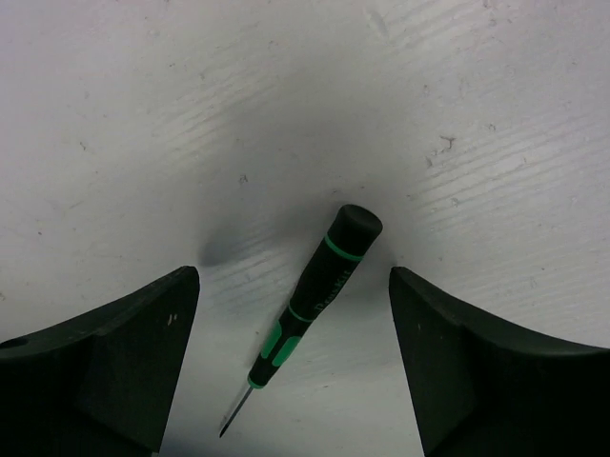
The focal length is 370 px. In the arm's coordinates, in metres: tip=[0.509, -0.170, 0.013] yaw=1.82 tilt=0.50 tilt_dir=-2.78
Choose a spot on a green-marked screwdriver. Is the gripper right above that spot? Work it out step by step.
Green-marked screwdriver: pixel (355, 228)
Going straight down, the gripper lands at: (293, 269)
Offset right in the image ≈ 0.024 m
Offset up in the image ≈ 0.025 m
Image right, in the arm's axes = (cos(yaw), sin(yaw)) = (cos(1.82), sin(1.82)) = (-0.247, 0.969)
Image up, in the arm's axes = (-sin(yaw), cos(yaw)) = (-0.969, -0.247)
Move = offset right × image right + offset up × image up = 0.024 × (-0.247, 0.969) + 0.025 × (-0.969, -0.247) = (-0.030, 0.017) m
Goal = tip + move = (0.509, -0.170) + (-0.030, 0.017) = (0.479, -0.153) m
Length of the move = √((-0.030)² + 0.017²) = 0.034 m
Lined up (within 0.02 m)? 0.034 ≥ 0.02, so no
